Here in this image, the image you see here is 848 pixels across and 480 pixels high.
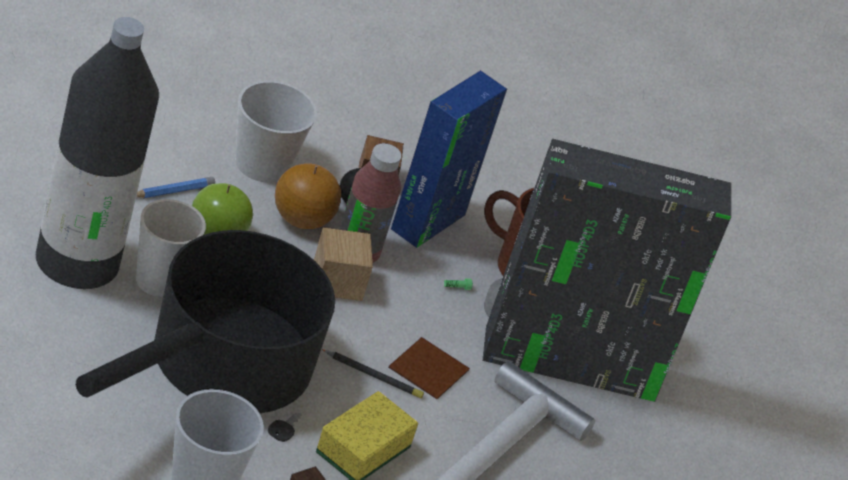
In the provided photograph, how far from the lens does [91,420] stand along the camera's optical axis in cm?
288.3

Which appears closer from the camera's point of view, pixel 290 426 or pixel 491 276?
pixel 290 426

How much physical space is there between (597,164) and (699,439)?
33.4 cm

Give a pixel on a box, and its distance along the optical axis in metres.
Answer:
[606,269], 2.982 metres

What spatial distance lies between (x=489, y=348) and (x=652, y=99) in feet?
1.776

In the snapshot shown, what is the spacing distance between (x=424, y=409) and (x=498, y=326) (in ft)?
0.393

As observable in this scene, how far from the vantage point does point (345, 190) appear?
10.453ft

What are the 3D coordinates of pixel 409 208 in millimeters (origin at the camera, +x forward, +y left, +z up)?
(3166, 16, 34)

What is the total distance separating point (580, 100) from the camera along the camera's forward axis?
135.79 inches

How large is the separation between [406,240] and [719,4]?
676mm

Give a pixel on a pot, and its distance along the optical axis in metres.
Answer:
[234,321], 3.028 metres

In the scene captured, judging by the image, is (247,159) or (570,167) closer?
(570,167)

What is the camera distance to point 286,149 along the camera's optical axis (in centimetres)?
316.9

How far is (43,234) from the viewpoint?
299.9 cm

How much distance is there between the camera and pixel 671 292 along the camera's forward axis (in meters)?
2.994

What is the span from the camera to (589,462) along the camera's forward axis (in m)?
3.005

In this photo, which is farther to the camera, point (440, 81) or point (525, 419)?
point (440, 81)

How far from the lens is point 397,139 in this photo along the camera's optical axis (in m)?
3.315

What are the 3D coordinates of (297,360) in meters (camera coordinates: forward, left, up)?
(2.912, 0.125, -0.119)
